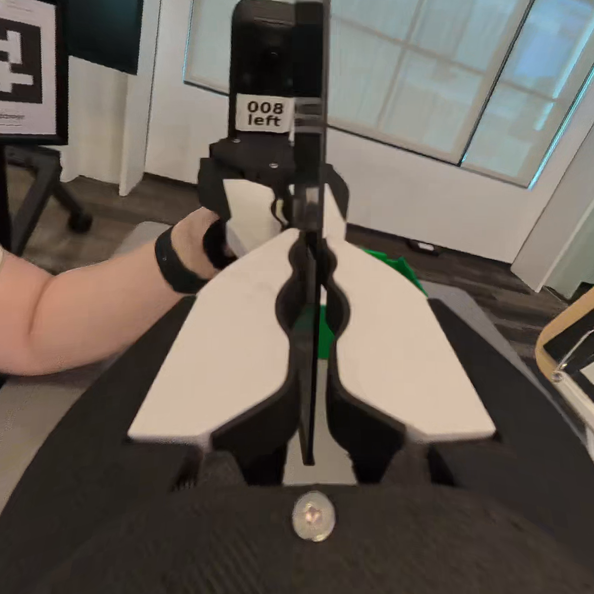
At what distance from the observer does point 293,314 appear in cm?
10.8

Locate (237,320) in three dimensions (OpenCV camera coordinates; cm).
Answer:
(-1.4, 0.5, 9.0)

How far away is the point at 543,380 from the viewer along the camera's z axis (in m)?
2.069

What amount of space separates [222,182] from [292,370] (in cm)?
16.1

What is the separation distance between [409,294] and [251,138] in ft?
0.652

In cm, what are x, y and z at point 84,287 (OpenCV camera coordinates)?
(-20.4, -1.3, 37.6)

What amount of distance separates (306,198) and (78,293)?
1.058 feet

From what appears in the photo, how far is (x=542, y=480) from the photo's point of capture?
59 mm

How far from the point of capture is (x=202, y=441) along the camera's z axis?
68 millimetres

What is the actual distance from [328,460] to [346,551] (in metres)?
0.405

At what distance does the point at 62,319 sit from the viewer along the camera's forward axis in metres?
0.374

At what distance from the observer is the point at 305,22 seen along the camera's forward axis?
10.9 centimetres

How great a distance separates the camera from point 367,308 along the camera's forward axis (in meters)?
0.092

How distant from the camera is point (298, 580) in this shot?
0.160 ft

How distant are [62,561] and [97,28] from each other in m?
1.538

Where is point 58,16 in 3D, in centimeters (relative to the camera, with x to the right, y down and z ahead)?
(-47.8, -57.1, 72.3)

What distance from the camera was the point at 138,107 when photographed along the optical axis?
2.370 metres
